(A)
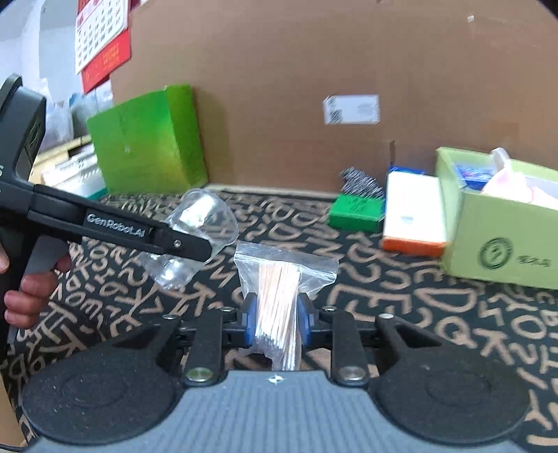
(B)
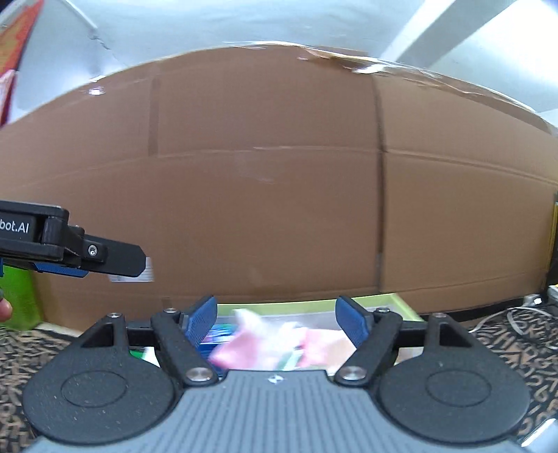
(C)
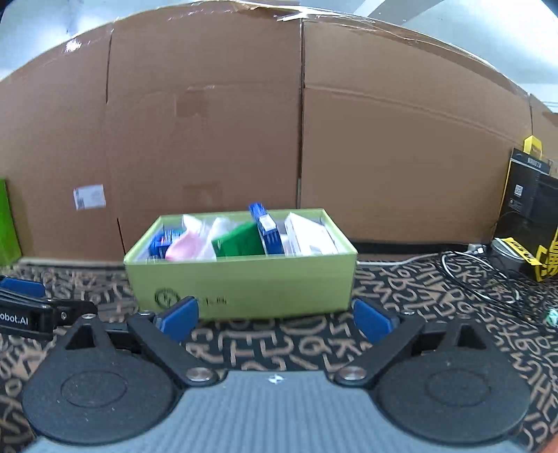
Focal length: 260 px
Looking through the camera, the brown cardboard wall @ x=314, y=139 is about 16 inches away.
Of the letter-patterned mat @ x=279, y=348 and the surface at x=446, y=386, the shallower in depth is the surface at x=446, y=386.
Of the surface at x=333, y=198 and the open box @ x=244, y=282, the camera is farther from the surface at x=333, y=198.
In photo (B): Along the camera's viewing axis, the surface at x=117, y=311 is 15 inches out.
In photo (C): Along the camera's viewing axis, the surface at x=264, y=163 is 16 inches out.
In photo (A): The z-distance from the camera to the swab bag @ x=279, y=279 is 6 inches.
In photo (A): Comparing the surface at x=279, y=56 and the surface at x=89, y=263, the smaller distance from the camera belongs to the surface at x=89, y=263.
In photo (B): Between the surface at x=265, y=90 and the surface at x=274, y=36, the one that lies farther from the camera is the surface at x=274, y=36.
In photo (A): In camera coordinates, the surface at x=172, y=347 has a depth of 3 inches.
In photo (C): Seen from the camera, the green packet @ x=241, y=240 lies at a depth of 11 inches.
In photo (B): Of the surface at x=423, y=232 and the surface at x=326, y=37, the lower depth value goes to the surface at x=423, y=232.
